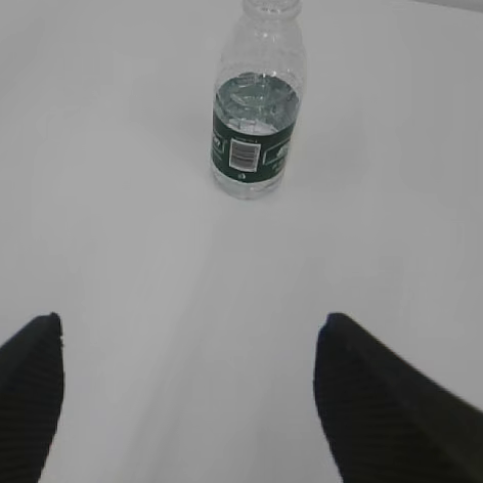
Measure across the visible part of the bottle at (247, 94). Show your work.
Actual size ≈ 5.6 cm
Opposite edges: (216, 89), (300, 104)
Size in pixels = √((300 - 216)² + (104 - 89)²) = 85 px
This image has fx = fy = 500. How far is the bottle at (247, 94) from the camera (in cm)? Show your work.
Depth = focal length · actual size / size in pixels = 500 · 5.6 / 85 = 32.9 cm
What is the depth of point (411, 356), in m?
0.337
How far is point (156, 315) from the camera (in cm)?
35.5
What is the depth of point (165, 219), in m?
0.399
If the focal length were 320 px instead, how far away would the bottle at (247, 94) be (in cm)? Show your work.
Depth = focal length · actual size / size in pixels = 320 · 5.6 / 85 = 21.1 cm
